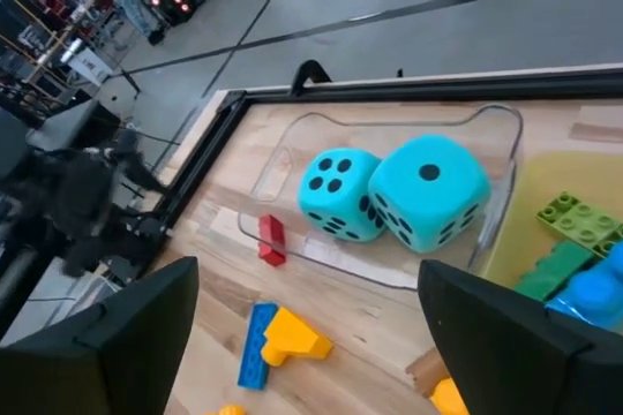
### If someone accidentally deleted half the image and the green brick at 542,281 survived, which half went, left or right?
left

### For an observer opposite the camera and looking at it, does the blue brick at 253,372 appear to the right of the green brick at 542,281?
yes

